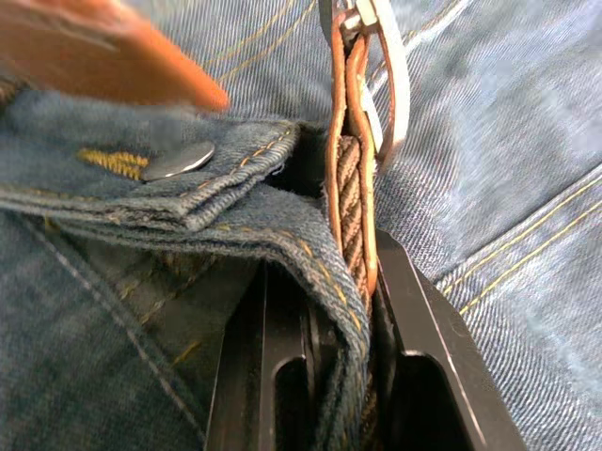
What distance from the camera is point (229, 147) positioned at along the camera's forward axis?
0.083 m

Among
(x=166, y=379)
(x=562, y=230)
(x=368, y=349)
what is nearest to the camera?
(x=368, y=349)

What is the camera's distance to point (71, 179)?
87mm

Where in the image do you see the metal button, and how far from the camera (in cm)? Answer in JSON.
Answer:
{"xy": [179, 160], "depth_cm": 8.1}

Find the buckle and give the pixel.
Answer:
[380, 70]

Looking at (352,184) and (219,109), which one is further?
(219,109)

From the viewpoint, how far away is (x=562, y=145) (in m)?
0.114

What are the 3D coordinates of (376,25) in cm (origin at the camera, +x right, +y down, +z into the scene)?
(1.5, -3.9, 7.3)

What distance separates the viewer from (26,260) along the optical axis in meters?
0.088

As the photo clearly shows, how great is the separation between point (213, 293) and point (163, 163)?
0.107 ft

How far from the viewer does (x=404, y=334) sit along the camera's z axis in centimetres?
5.7

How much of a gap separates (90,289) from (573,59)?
16.8 centimetres

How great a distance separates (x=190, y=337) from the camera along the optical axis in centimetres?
8.6

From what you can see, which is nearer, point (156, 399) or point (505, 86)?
point (156, 399)

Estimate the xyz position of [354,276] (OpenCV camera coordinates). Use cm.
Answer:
(1.0, 1.0, 6.6)

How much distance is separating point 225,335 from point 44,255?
5.8cm

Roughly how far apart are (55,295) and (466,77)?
132 millimetres

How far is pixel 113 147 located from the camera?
0.305 feet

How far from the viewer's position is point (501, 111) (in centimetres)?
11.8
